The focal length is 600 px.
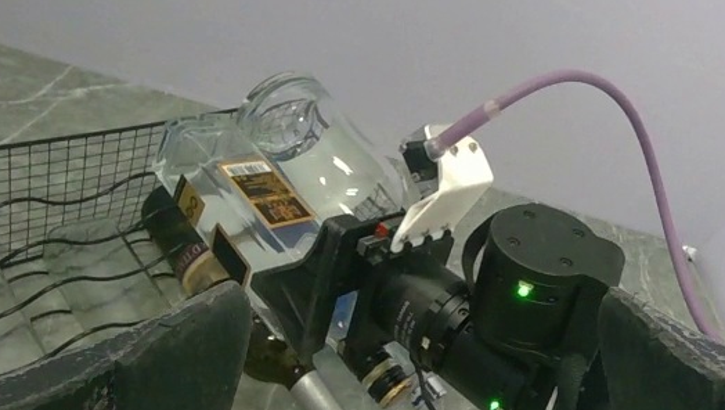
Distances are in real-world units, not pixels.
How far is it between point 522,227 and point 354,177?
0.269 m

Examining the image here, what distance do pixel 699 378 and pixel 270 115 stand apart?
50.1 cm

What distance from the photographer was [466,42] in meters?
0.747

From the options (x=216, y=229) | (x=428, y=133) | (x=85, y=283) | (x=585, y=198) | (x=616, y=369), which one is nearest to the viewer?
(x=616, y=369)

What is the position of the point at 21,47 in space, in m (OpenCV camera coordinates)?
(-0.385, -0.179, 0.746)

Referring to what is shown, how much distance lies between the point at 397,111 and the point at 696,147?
1.550 ft

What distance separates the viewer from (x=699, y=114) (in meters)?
0.825

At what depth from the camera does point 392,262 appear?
1.182 ft

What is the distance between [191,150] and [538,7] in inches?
17.99

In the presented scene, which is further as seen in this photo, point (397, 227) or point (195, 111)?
point (195, 111)

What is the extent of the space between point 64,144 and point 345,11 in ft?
1.103

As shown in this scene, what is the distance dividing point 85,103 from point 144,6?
0.128 m

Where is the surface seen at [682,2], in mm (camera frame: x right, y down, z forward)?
(401, -255, 704)

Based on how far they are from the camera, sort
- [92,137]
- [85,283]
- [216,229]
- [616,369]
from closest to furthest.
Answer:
[616,369] < [216,229] < [85,283] < [92,137]

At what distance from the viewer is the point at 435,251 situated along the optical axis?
38.4cm

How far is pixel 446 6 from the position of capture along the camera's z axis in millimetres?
714

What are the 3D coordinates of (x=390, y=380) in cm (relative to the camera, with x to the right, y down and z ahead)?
(2.0, 11.7, 39.6)

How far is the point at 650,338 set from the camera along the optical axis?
10.5 cm

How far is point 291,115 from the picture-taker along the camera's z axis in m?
0.562

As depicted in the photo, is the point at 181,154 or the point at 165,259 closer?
the point at 181,154

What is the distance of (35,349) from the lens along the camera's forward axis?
0.519 meters

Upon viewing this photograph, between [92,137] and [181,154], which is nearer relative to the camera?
[181,154]

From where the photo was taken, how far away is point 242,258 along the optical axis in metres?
0.450
